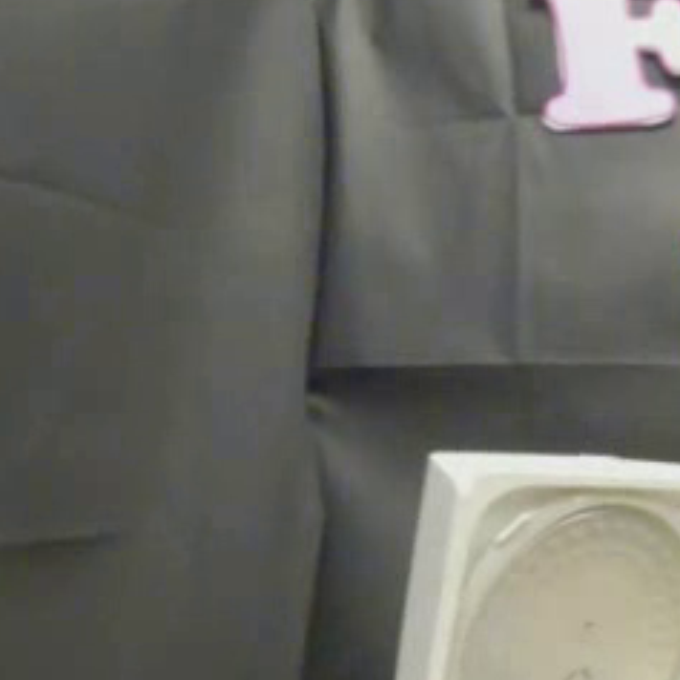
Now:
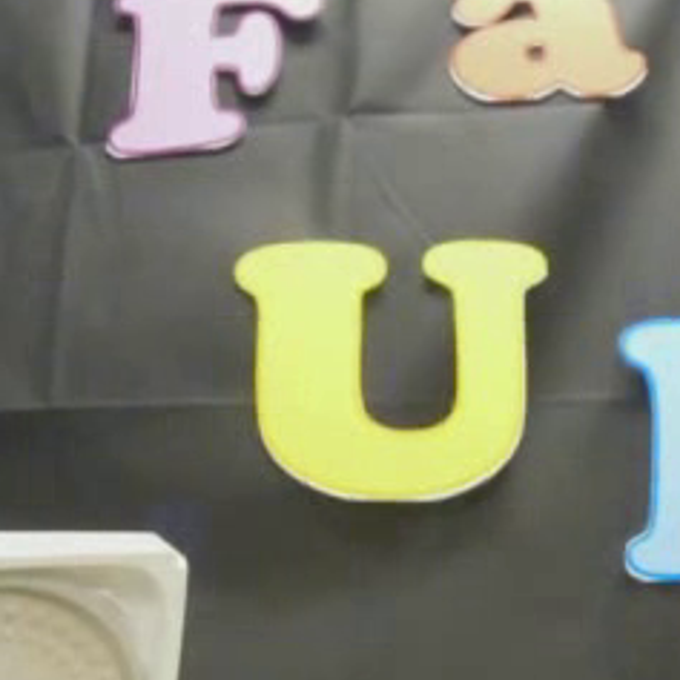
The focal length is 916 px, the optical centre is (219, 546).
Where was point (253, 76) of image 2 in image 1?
[675, 57]
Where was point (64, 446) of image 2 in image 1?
[533, 401]
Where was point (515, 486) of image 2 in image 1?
out of view
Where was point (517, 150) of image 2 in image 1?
out of view
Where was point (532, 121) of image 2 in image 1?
out of view
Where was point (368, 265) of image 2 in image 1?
out of view
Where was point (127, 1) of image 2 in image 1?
out of view
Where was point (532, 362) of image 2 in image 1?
out of view
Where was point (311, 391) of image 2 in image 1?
out of view
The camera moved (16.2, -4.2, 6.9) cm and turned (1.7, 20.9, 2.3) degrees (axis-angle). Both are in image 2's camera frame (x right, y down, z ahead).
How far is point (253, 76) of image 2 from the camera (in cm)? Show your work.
In image 1: (675, 57)
Lens distortion: too large to triangulate
Depth ≈ 111.6 cm
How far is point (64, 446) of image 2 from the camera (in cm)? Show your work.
In image 1: (533, 401)
Lens distortion: too large to triangulate
Depth ≈ 112.0 cm
